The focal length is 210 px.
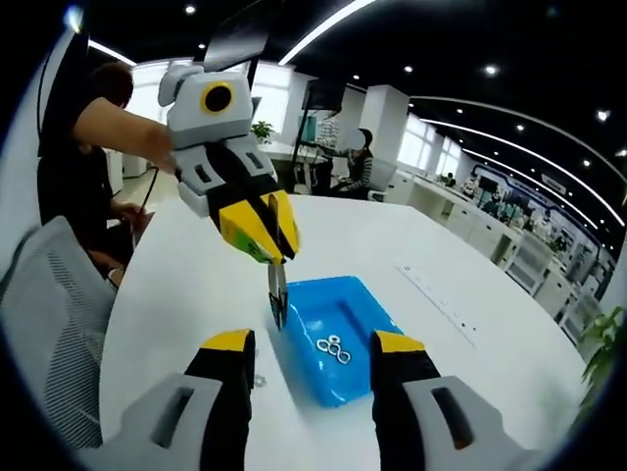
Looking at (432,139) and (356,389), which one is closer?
(356,389)

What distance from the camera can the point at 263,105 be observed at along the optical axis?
11.513ft

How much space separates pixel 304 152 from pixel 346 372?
7.293ft

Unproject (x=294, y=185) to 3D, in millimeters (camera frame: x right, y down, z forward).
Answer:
(-248, -650, 2461)

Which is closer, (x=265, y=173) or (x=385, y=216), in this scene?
(x=265, y=173)

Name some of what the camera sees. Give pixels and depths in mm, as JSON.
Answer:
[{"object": "container", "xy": [338, 377], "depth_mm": 206}]

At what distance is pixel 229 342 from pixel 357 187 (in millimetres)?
2151

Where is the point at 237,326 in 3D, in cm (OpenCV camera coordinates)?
(-10.2, 11.4, 24.3)

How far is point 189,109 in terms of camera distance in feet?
0.38

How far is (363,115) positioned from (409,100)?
3.715 ft

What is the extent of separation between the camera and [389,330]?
0.24m

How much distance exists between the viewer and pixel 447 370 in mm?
219

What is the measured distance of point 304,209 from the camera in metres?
0.67

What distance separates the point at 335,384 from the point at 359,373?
3.5 cm

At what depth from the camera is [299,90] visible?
3.59 meters

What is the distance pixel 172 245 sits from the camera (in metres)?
0.35

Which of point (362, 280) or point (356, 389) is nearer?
point (356, 389)

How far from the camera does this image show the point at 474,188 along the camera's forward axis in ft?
12.63
